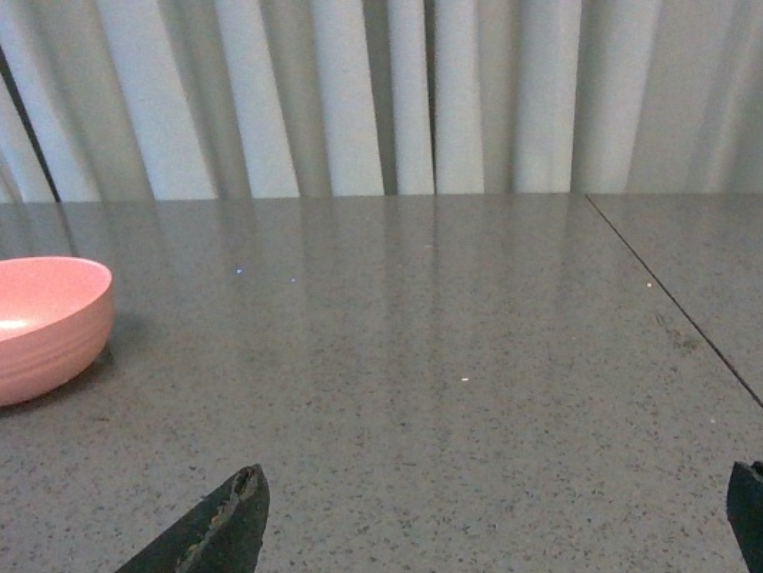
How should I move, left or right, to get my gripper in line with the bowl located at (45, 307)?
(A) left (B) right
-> A
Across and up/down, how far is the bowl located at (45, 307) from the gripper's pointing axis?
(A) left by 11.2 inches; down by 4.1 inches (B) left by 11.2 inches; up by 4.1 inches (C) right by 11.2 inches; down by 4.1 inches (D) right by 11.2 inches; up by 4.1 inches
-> A
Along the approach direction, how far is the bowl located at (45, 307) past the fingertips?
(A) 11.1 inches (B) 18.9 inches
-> A
